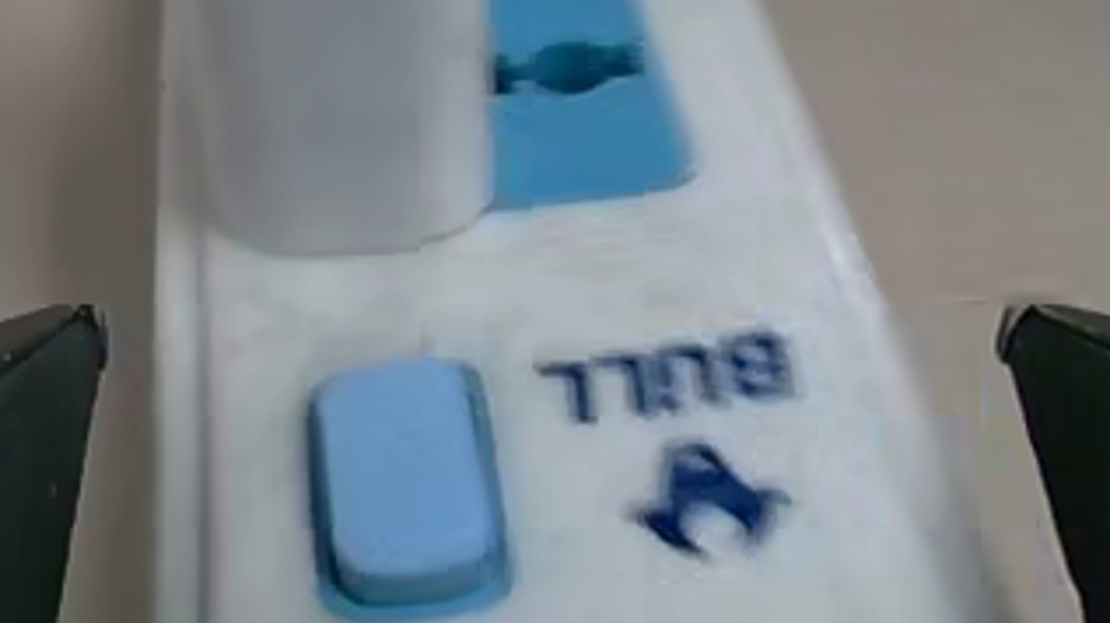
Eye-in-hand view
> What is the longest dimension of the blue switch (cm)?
1.7
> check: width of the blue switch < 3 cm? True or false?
True.
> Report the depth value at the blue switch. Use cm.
8.7
